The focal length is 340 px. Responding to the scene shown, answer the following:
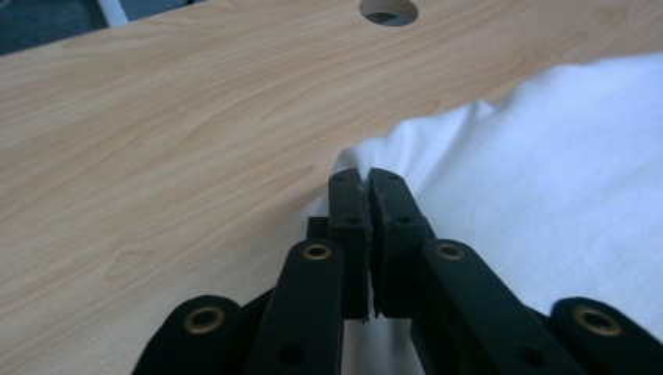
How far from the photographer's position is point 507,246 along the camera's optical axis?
15.0 cm

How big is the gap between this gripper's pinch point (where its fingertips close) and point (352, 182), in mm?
15

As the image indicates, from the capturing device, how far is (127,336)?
139 millimetres

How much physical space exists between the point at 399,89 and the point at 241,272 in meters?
0.153

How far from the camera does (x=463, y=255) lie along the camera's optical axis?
0.071 m

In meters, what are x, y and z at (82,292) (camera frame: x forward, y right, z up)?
(0.148, -0.109, -0.047)

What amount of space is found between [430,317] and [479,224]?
0.319 ft

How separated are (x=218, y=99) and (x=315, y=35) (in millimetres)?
94

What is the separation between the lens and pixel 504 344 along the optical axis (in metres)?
0.049

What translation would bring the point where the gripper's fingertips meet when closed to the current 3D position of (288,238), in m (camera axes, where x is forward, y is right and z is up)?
(0.053, -0.031, -0.018)

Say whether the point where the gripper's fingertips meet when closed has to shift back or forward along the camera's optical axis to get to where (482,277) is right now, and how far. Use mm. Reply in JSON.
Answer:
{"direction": "back", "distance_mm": 48}

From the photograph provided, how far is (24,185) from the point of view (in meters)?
0.177

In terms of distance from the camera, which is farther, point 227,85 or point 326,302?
point 227,85

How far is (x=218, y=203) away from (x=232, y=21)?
0.541 ft

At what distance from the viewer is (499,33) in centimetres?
26.6

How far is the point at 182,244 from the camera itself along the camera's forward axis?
16.2 cm

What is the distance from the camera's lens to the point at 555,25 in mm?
276

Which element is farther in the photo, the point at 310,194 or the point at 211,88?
the point at 211,88

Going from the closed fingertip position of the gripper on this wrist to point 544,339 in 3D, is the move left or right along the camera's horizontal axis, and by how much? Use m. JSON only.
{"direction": "right", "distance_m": 0.021}

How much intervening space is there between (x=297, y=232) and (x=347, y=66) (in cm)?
13.4

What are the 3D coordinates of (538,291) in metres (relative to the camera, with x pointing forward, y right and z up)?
(0.138, 0.086, -0.043)

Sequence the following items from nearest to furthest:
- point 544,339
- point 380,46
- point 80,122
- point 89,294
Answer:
point 544,339 < point 89,294 < point 80,122 < point 380,46

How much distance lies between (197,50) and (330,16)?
0.352 ft

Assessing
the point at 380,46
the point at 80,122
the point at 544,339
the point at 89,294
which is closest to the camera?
the point at 544,339

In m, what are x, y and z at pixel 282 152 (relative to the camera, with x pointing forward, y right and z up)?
(0.194, -0.027, 0.020)

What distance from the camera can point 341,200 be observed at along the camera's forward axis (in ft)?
0.294
